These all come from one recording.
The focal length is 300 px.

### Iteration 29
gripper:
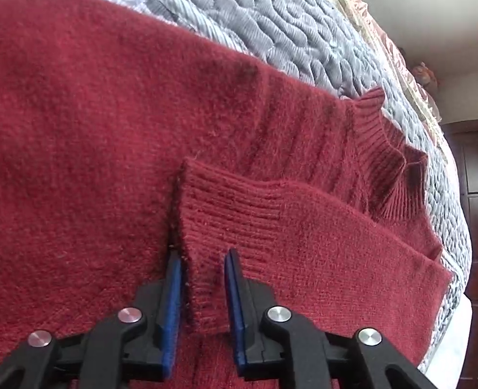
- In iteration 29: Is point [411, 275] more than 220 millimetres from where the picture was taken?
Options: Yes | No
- Yes

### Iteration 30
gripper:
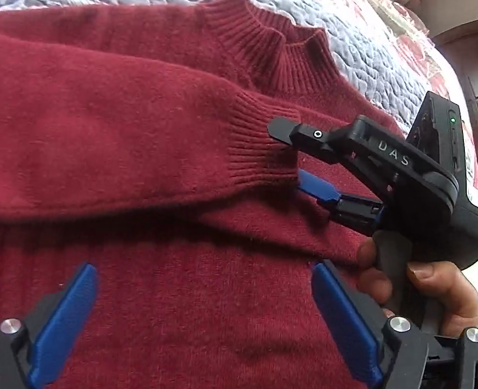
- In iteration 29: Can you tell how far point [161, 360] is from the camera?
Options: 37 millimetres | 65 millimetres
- 65 millimetres

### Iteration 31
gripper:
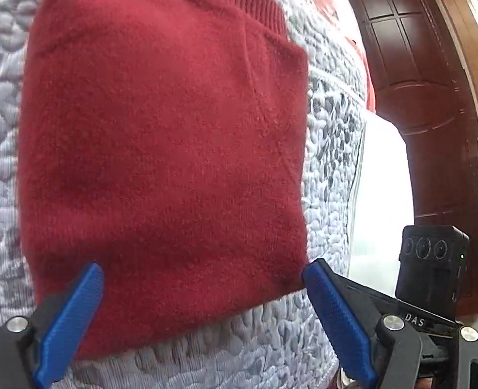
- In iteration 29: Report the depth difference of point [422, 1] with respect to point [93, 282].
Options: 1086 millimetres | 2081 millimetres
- 1086 millimetres
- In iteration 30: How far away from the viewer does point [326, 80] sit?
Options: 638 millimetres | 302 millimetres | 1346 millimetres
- 302 millimetres
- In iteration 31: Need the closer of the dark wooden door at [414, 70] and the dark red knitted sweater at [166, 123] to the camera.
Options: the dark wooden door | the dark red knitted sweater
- the dark red knitted sweater
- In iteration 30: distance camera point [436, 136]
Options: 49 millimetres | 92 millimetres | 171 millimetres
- 171 millimetres
